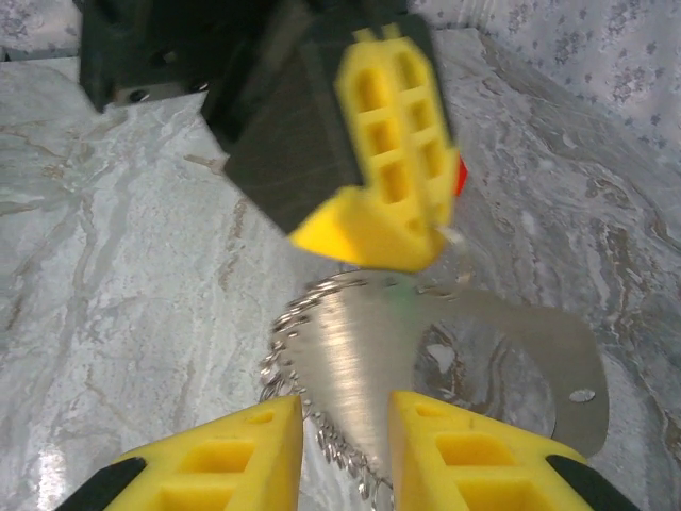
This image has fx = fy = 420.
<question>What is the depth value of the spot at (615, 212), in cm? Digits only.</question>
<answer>41.5</answer>
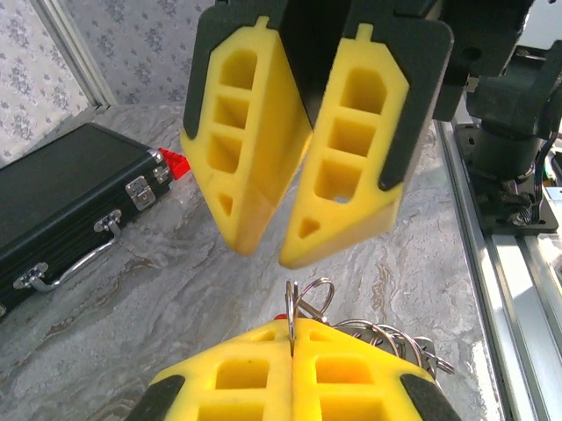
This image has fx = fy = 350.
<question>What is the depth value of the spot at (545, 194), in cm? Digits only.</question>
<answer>38.2</answer>
